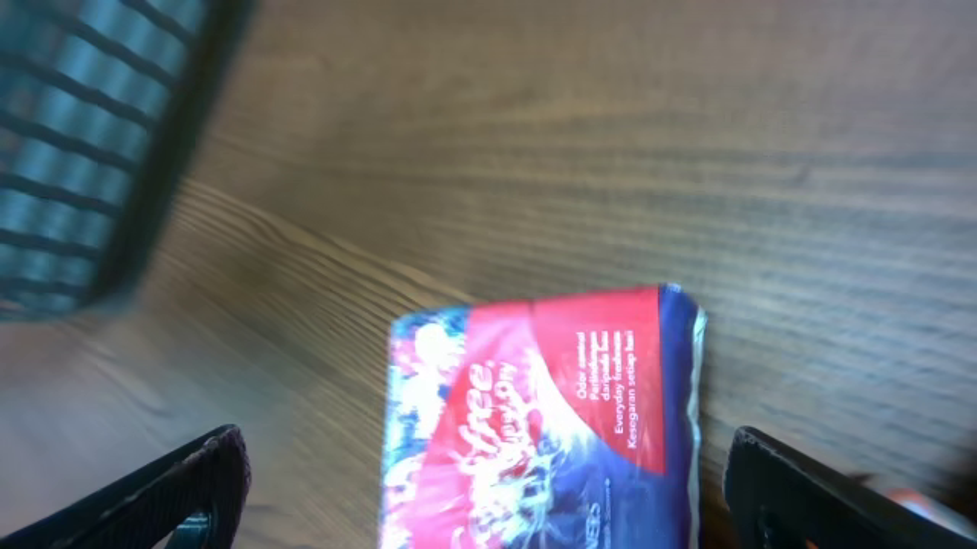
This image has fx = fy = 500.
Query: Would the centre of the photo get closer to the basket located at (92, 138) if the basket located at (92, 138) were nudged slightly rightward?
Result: yes
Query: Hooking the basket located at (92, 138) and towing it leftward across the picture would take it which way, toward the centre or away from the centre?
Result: away from the centre
